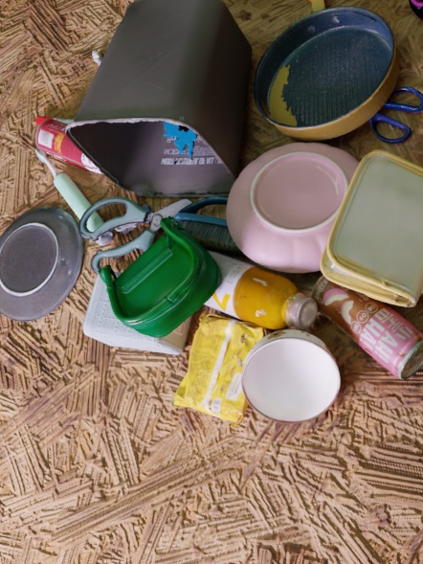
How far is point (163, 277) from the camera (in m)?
1.029
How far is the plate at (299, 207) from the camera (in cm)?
108.6
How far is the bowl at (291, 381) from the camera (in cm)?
102.4
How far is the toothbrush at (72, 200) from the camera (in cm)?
131.0
